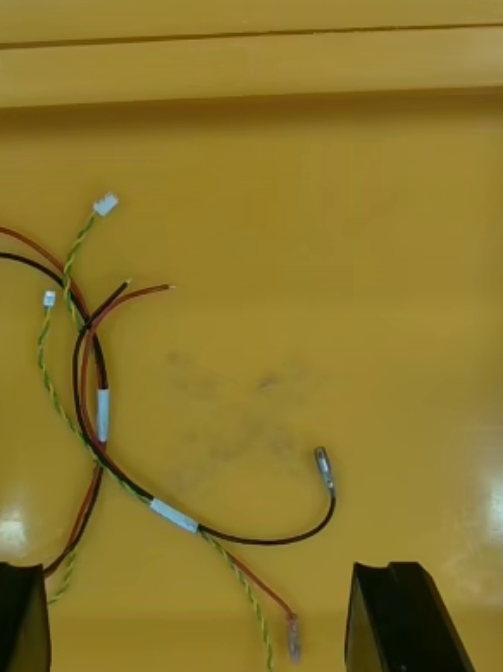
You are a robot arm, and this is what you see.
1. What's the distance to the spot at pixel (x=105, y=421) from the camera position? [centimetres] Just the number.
27.6
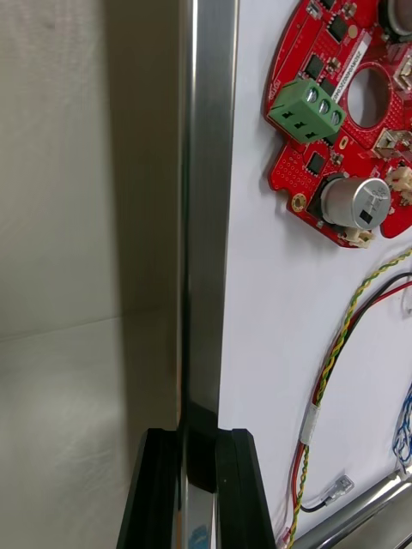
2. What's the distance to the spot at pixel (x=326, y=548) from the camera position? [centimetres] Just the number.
30.9
